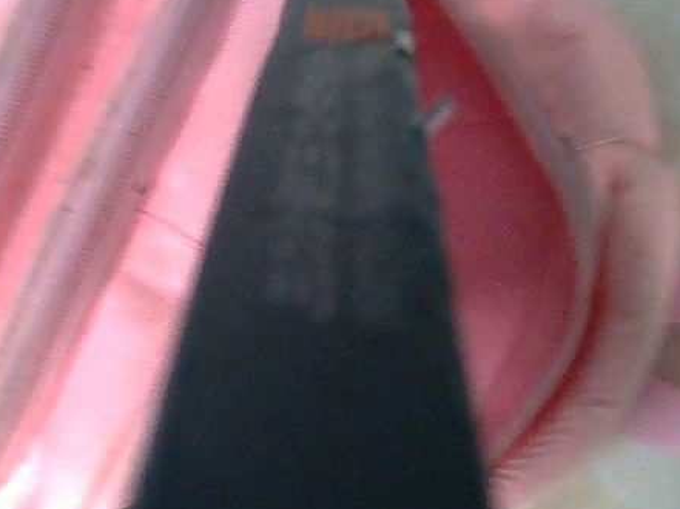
**Question:** Estimate how far from the lens pixel [26, 434] is.
(1) 0.17m
(2) 0.11m
**Answer:** 1

**Question:** Tell me how far into the scene pixel [99, 230] sits, measured from the camera.
(1) 0.33m
(2) 0.16m
**Answer:** 2

**Question:** between pixel [659, 457] and pixel [108, 6] which is further from camera
(1) pixel [659, 457]
(2) pixel [108, 6]
**Answer:** 1

**Question:** Say whether pixel [48, 96] sits closer to the lens than pixel [588, 503] does.
(1) Yes
(2) No
**Answer:** 1

**Question:** what depth is pixel [586, 500] at
(1) 0.23m
(2) 0.34m
**Answer:** 1

**Question:** I need the actual distance from pixel [659, 457] to pixel [26, 434], not the on-screen one.
(1) 0.08m
(2) 0.11m
(3) 0.15m
(4) 0.21m
**Answer:** 4

